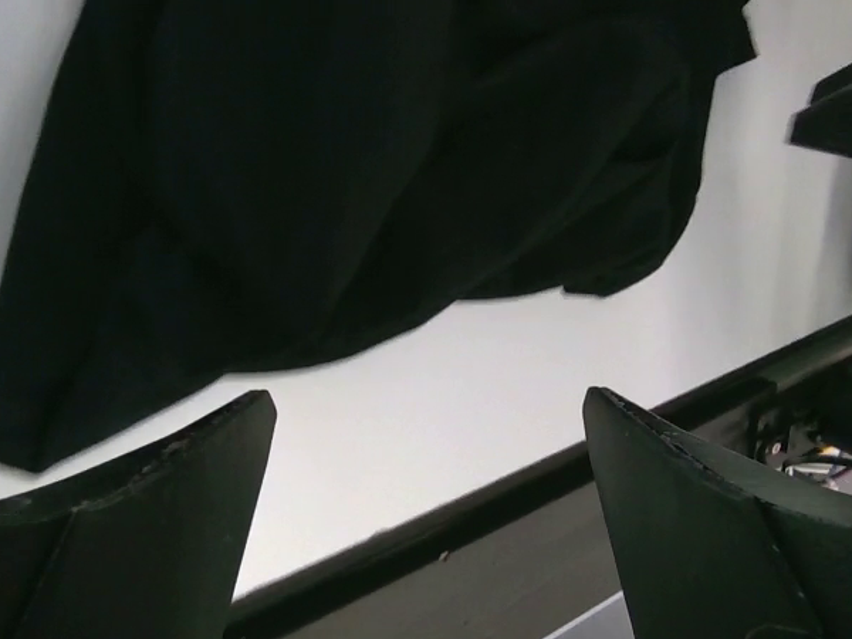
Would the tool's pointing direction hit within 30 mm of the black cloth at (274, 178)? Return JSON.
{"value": false}

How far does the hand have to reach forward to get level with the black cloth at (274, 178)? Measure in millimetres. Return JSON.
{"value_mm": 86}

